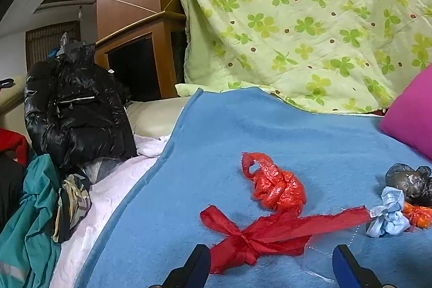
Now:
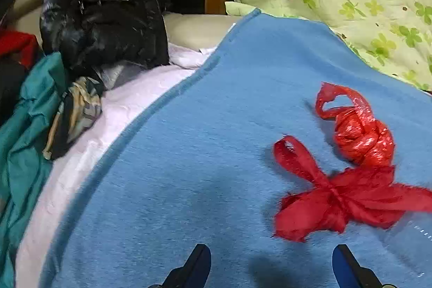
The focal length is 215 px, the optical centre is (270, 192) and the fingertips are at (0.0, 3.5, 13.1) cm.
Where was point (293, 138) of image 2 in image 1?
[213, 206]
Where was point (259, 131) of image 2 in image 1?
[199, 205]
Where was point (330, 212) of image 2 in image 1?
[239, 252]
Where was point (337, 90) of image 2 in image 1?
[250, 157]
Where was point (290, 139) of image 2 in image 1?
[211, 208]
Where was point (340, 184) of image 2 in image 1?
[250, 230]
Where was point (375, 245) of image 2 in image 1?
[291, 269]
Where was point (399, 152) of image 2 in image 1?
[322, 188]
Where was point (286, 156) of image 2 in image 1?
[211, 220]
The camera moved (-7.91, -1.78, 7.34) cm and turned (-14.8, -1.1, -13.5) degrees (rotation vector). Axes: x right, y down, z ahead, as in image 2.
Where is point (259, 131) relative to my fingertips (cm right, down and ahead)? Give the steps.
Same point in image 1: (199, 205)
Lens distortion: small
Without the rotation = (199, 205) rotated by (14.8, 1.1, 13.5) degrees = (207, 132)
Shift in x = 207 - 259 = -52 px
Pixels from centre = 207 - 270 = -63 px
Depth = (focal length · move right - pixels from centre · move ahead) / shift = (215 · (-7.91) - (-63) · 7.34) / (-52) = (-1700.65 - (-462.42)) / (-52) = -1238.23 / (-52) = 23.8 cm
Right of the camera = (x - centre x) · depth / focal length = (259 - 270) · 23.8 / 215 = -1.2 cm
Down from the camera = (y - centre y) · depth / focal length = (131 - 192) · 23.8 / 215 = -6.8 cm
From the fingertips = (right, down, depth) - fingertips = (-1.2, -6.8, 23.8) - (0.0, 3.5, 13.1) = (-1.2, -10.3, 10.7) cm
Between the fingers? no
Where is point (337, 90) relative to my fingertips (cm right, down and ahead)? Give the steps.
Same point in image 1: (250, 157)
Lens distortion: too large to triangulate
Depth by eye ≈ 21.5 cm
Right of the camera ≈ 7.7 cm
Down from the camera ≈ -11.6 cm
From the fingertips = (right, down, depth) - fingertips = (7.7, -11.6, 21.5) - (0.0, 3.5, 13.1) = (7.7, -15.1, 8.4) cm
Between the fingers? no
